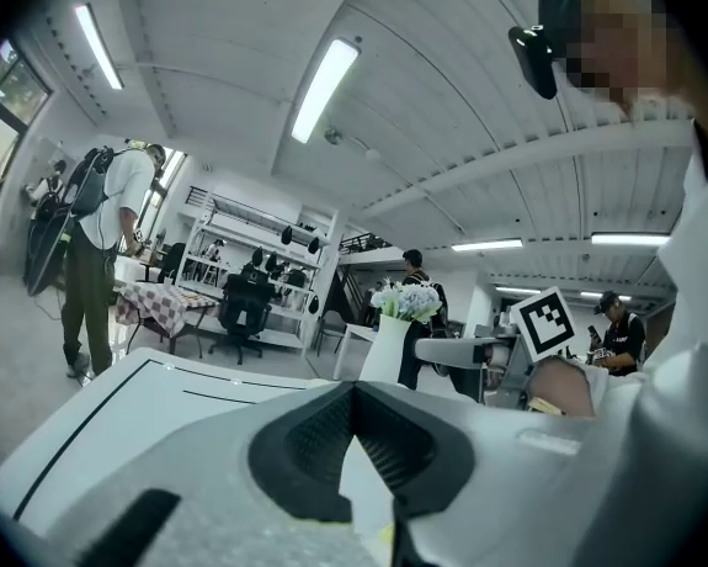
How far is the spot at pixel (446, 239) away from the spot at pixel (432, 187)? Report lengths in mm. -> Just about 1895 mm.
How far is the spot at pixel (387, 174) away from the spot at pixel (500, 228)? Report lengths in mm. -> Just about 2151 mm.
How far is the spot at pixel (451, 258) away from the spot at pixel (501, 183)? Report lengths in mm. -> Just about 2733 mm.
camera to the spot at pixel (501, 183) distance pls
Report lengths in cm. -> It's roughly 180.6 cm from the lens.
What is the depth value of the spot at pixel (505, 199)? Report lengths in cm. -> 202.9 cm.
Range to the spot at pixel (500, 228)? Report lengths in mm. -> It's roughly 2694 mm from the lens.
